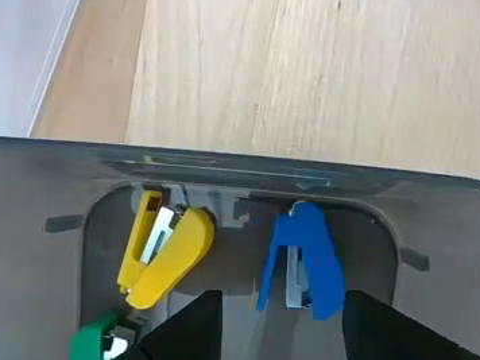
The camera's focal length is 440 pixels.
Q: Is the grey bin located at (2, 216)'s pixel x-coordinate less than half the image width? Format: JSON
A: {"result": "yes"}
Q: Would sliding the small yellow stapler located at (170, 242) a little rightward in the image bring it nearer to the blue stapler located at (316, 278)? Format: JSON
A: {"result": "yes"}
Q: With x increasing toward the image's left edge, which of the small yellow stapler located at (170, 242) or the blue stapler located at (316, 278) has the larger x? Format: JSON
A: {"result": "the small yellow stapler"}
